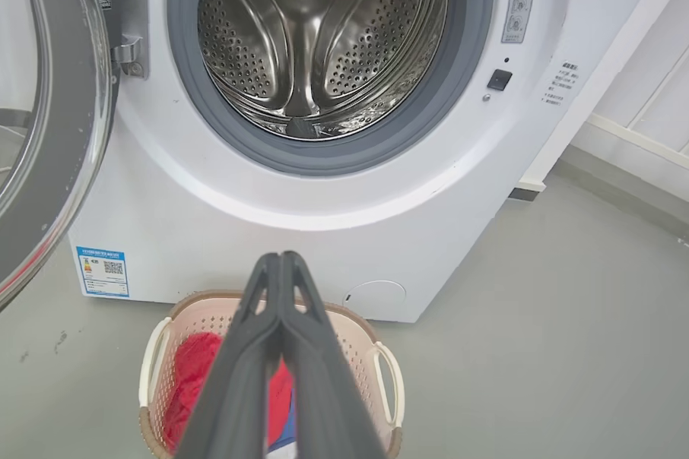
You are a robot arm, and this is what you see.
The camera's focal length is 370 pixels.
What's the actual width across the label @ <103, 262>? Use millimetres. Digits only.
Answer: 69
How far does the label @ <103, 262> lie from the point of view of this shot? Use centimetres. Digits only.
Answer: 57.1
